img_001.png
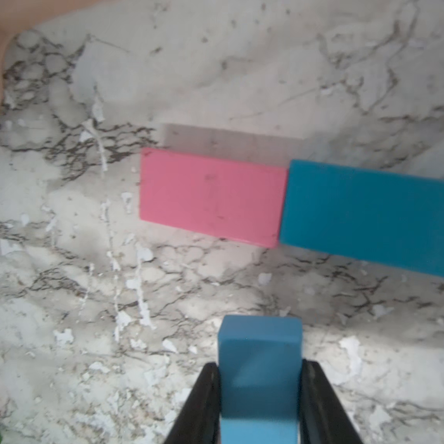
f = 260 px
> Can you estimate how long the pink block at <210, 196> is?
59 millimeters
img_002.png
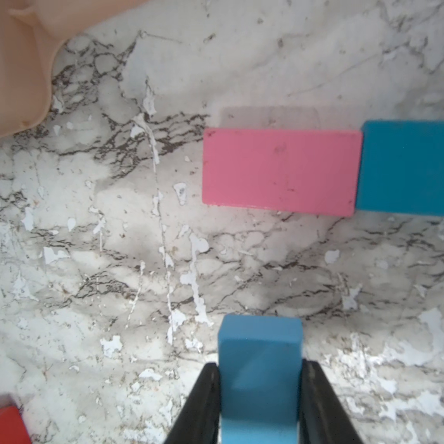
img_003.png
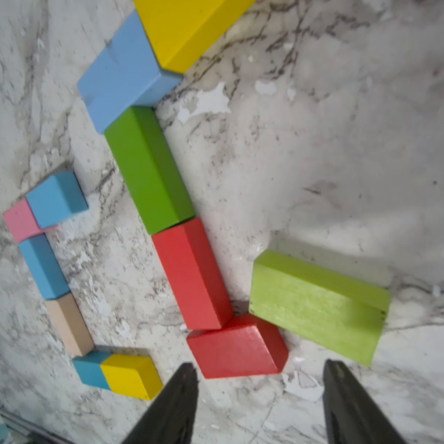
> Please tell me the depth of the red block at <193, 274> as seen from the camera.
147 millimeters
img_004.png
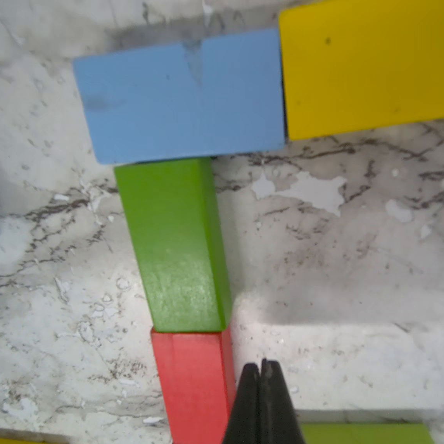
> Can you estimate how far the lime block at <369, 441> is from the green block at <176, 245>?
118 millimeters
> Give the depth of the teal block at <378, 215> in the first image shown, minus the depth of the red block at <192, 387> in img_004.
-21 millimeters
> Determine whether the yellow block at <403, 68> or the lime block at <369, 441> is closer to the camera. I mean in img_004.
The yellow block
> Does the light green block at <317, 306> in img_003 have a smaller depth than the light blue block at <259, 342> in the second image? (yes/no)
No
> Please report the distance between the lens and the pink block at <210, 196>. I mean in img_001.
102 millimeters
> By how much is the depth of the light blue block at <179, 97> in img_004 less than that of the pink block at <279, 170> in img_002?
25 millimeters
